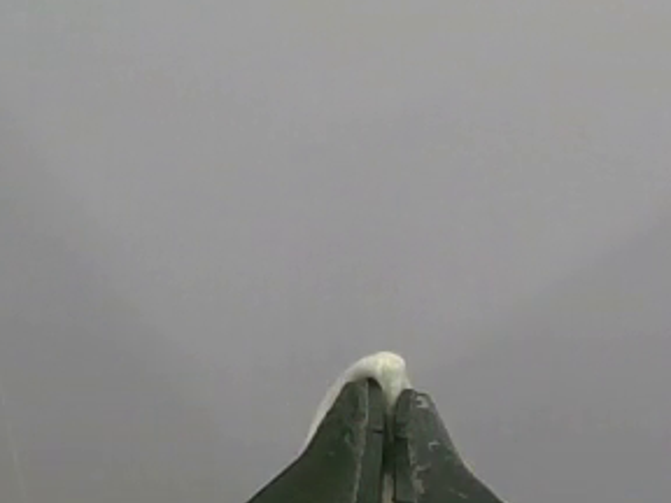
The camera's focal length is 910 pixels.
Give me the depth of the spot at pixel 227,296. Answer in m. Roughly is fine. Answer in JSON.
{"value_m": 0.66}
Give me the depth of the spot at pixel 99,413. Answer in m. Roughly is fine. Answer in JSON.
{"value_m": 0.67}
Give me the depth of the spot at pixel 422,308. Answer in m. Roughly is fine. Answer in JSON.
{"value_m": 0.69}
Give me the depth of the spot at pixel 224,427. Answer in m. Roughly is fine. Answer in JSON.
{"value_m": 0.69}
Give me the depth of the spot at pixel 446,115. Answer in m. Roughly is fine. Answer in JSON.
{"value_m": 0.65}
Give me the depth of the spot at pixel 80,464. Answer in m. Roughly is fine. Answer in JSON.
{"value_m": 0.68}
